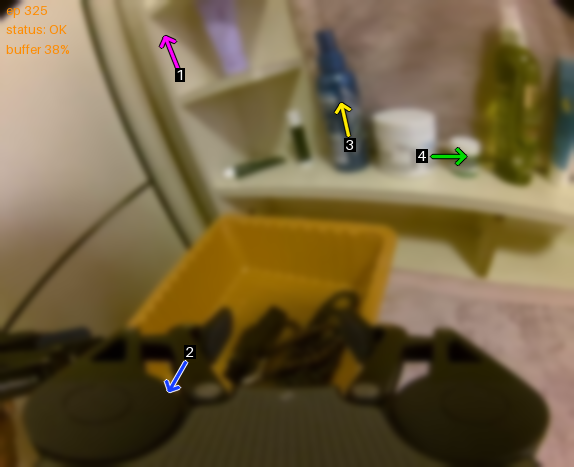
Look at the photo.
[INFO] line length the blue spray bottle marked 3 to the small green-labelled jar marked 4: 5.1 inches
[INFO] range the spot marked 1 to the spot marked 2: 13.7 inches
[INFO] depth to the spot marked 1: 8.6 inches
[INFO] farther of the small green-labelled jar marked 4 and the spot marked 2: the small green-labelled jar marked 4
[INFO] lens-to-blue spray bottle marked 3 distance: 8.9 inches
